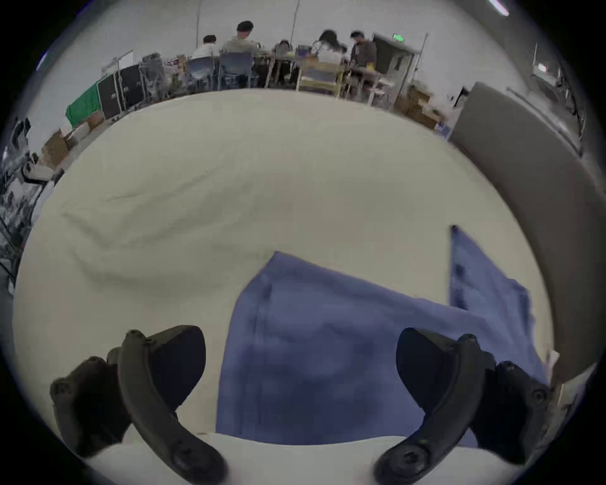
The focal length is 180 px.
**What's the distance to point (201, 107) from the camera position?**
0.458 metres

**What's the distance to point (340, 86) from the camera position?**
1.667 metres

**What's the distance to point (179, 110) from the camera position?**
0.452 metres

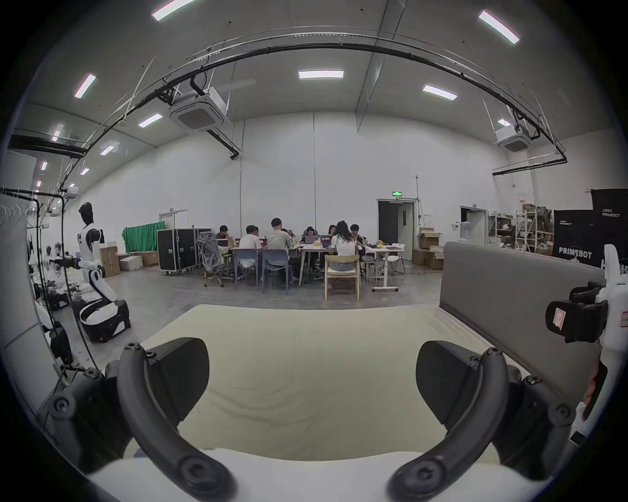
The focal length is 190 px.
**What's the distance to point (352, 156) from the camera position?**
5.657 metres

**What's the distance to point (373, 153) from the camera position?**
5.628 metres

**What's the distance to point (395, 341) from the camera position?**
0.870 metres

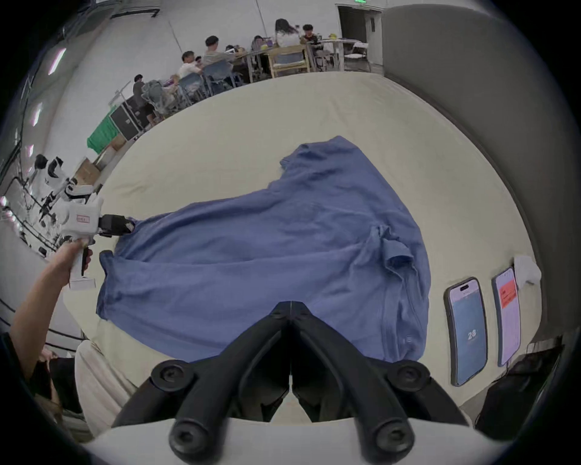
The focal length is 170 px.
**What's the distance to point (317, 113) from the camera position?**
0.421 metres

**What's the distance to point (390, 144) from the camera position?**
0.312 metres

**What's the distance to point (292, 87) from the camera position?**
0.616 metres

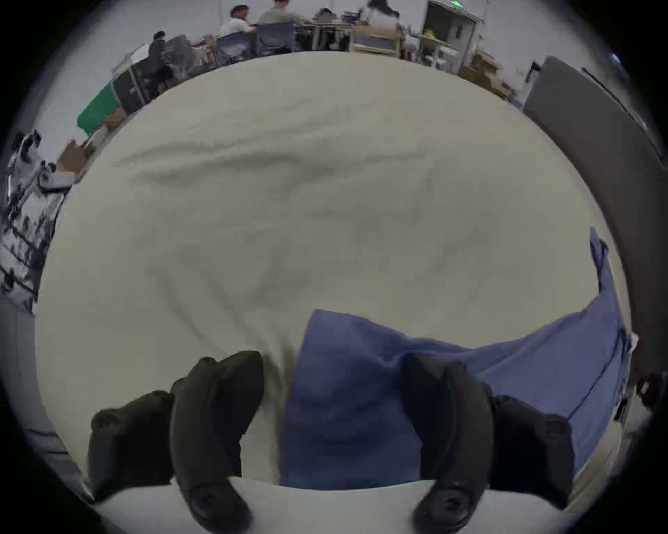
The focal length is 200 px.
**What's the distance to point (309, 351) from the camera position?**
0.112 metres

**What's the distance to point (398, 245) from the camera position?**
0.131 metres

**What's the distance to point (378, 167) from the camera position?**
0.159 metres

